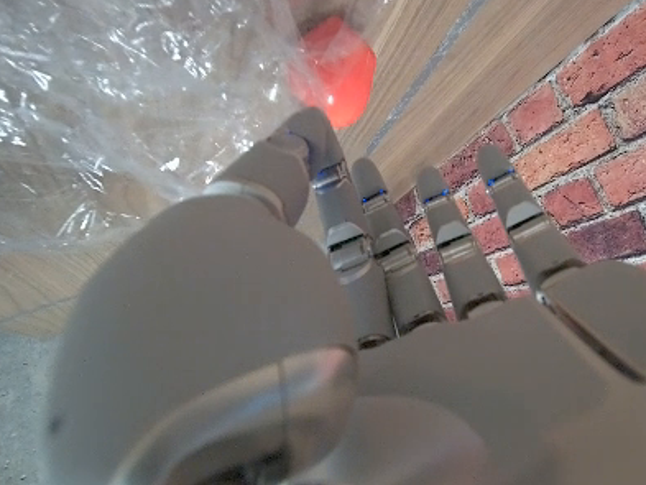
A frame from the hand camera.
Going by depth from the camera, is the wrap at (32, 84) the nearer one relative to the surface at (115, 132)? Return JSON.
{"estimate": true}
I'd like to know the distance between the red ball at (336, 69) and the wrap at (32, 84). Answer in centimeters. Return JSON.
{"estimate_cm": 15.3}
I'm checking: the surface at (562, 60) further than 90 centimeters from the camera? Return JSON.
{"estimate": false}
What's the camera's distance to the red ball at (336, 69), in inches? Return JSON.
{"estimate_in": 8.8}
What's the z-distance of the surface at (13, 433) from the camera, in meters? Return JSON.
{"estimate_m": 0.712}
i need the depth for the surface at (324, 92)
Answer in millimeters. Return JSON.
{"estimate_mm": 229}
